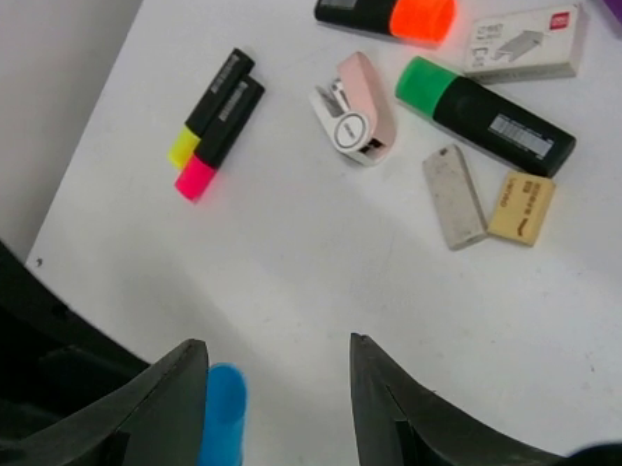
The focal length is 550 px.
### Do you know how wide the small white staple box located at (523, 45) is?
About 33 millimetres.

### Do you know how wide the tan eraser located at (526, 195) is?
About 22 millimetres.

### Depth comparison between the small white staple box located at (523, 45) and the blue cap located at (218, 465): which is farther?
The small white staple box.

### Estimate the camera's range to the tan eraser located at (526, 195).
About 265 millimetres.

